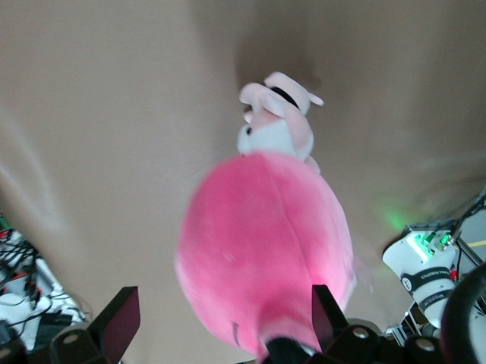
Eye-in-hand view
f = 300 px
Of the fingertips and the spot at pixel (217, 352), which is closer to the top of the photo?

The fingertips are closer to the top edge than the spot at pixel (217, 352).

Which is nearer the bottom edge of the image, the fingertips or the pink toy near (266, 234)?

The fingertips are closer to the bottom edge than the pink toy near (266, 234).

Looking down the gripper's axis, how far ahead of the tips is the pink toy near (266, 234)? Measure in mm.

Around 49mm forward.

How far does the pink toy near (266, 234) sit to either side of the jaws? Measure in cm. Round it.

3cm right.

